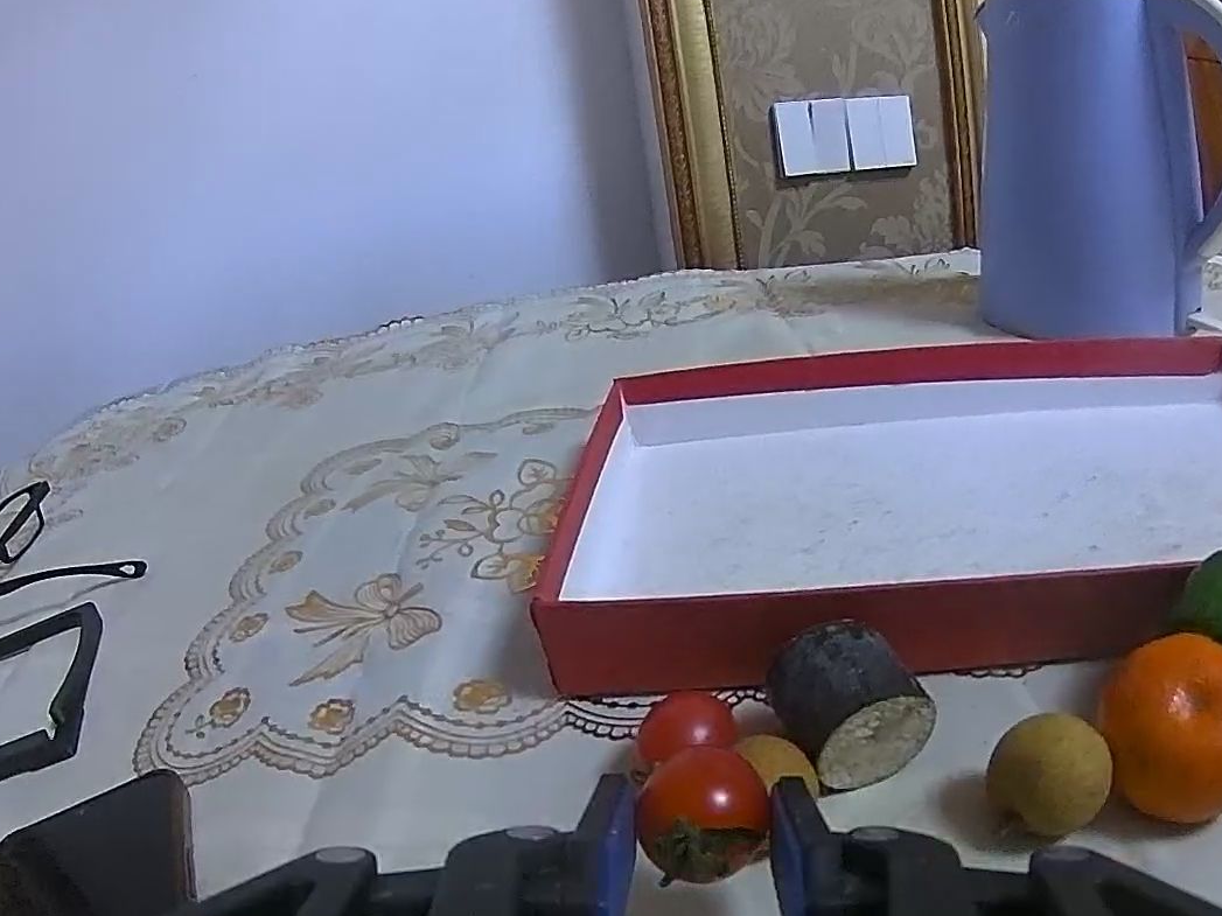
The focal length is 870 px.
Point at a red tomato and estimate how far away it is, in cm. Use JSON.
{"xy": [705, 801], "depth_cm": 14.2}
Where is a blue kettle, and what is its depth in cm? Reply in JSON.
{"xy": [1101, 231], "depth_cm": 43.1}
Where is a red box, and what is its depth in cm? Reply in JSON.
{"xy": [744, 505], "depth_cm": 33.6}
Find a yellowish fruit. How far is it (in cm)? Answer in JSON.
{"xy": [1049, 769], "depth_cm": 17.3}
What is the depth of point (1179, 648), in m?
0.180
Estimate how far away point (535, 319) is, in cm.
64.5
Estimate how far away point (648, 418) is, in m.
0.392
